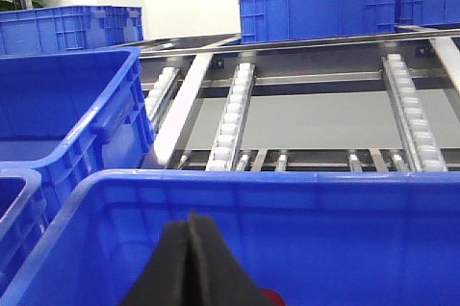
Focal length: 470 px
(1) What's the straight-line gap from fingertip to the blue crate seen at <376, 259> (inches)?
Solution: 14.3 inches.
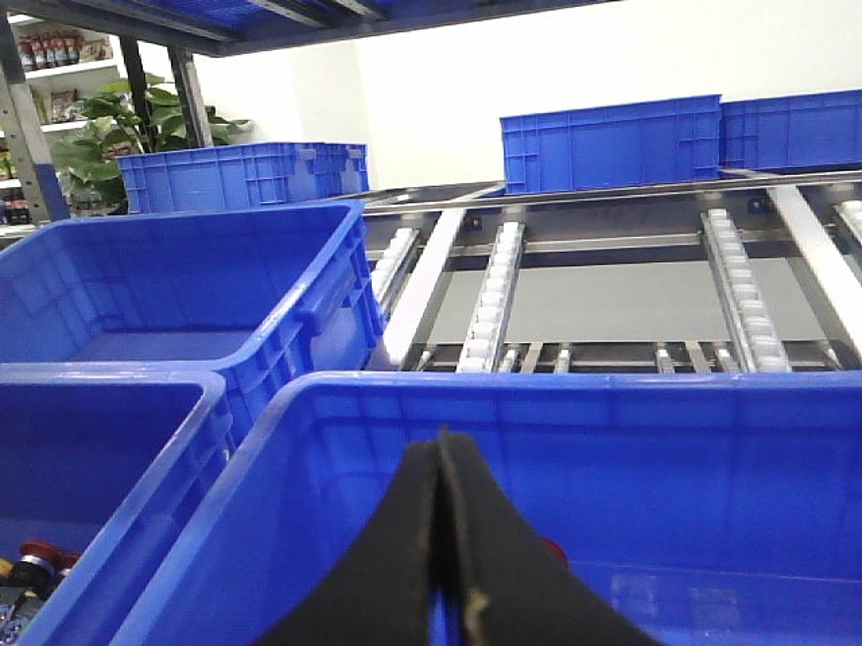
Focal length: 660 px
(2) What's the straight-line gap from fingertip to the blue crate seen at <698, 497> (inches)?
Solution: 14.3 inches.
